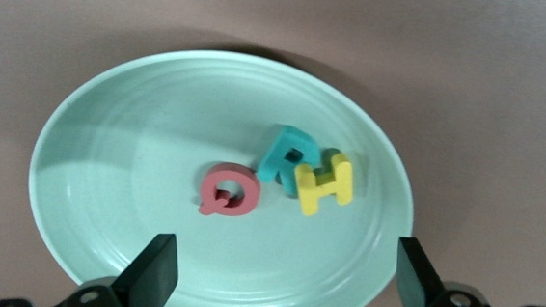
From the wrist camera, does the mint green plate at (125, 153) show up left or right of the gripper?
Left
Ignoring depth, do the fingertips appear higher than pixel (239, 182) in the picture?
No
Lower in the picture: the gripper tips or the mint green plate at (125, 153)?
The gripper tips
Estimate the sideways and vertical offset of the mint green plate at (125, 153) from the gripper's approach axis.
92mm to the left, 37mm up
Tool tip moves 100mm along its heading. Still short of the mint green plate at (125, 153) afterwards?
No
